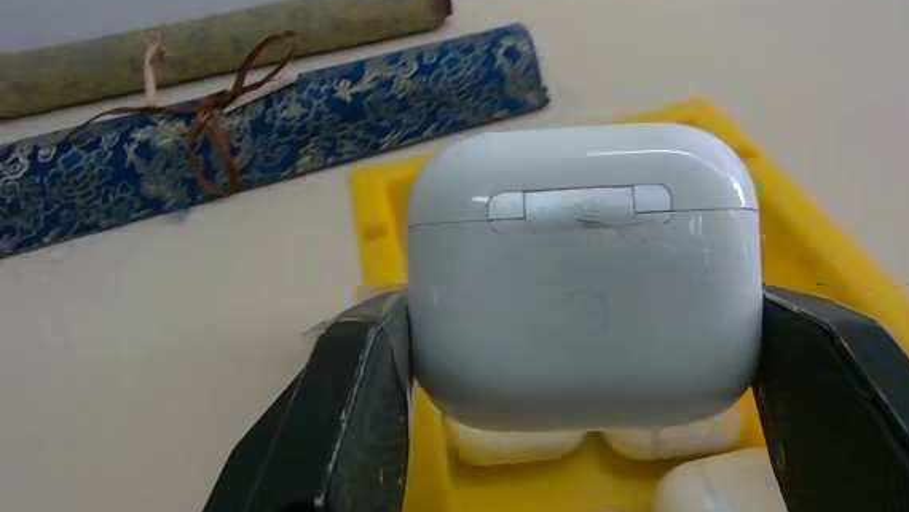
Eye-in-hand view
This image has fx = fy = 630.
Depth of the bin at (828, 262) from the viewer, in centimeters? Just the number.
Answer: 15.7
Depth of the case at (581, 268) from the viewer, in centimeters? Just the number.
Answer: 8.7
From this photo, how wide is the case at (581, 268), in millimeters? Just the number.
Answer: 51
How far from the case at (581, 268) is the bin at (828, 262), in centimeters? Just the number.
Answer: 10.0
